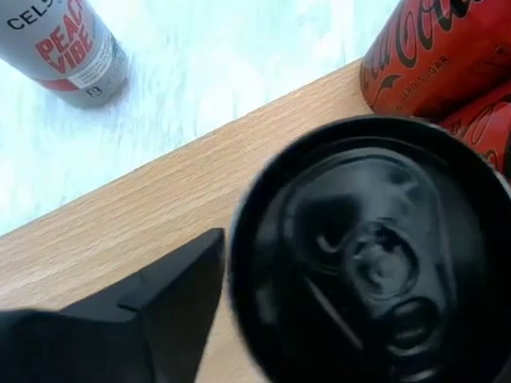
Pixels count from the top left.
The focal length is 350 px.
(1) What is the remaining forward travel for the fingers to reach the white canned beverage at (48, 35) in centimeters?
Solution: 8.9 centimetres or so.
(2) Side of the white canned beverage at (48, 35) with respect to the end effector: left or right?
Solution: Left, no doubt.
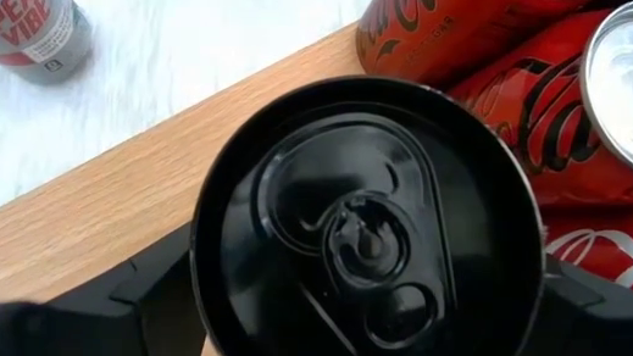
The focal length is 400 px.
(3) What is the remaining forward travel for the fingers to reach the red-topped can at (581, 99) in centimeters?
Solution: 1.5 centimetres or so.
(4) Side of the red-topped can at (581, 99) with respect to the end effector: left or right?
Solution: Right, no doubt.
